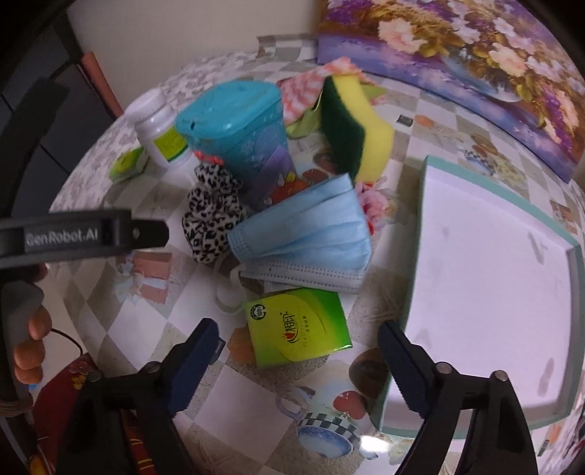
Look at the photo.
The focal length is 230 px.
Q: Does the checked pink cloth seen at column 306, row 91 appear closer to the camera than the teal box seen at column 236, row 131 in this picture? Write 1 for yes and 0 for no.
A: 0
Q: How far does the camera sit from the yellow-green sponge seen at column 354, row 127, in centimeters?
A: 14.5 cm
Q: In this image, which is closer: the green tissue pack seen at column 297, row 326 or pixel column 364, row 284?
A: The green tissue pack seen at column 297, row 326
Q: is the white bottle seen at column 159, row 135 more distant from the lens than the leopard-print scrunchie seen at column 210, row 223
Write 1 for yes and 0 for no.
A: 1
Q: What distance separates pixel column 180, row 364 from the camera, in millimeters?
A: 66 mm
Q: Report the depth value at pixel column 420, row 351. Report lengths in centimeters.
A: 7.0 cm
